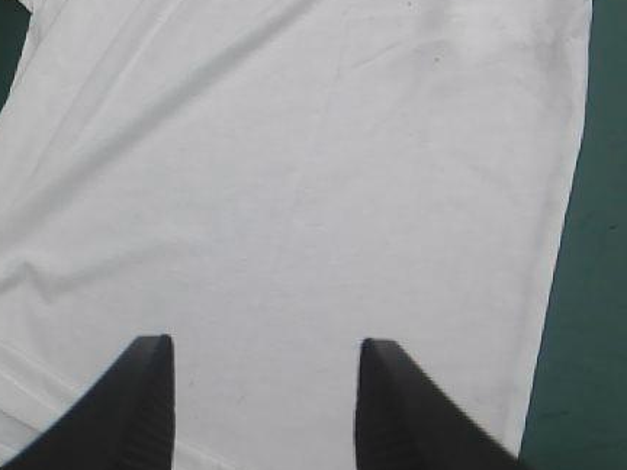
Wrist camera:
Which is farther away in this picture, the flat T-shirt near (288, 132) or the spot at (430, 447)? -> the flat T-shirt near (288, 132)
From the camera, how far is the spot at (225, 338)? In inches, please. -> 17.6 inches
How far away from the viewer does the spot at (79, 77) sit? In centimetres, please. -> 54.3 centimetres
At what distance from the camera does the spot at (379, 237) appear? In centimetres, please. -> 42.8 centimetres
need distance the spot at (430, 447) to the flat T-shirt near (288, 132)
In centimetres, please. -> 39.8 centimetres
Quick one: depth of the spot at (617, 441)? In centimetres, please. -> 36.6 centimetres
